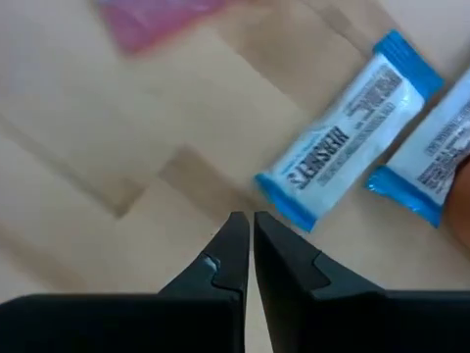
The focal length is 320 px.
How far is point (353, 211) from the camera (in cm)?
14.9
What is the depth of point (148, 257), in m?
0.142
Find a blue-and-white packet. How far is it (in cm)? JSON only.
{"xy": [344, 141], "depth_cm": 13.4}
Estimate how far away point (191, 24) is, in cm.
13.4
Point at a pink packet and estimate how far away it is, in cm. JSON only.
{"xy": [142, 20], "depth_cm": 13.2}
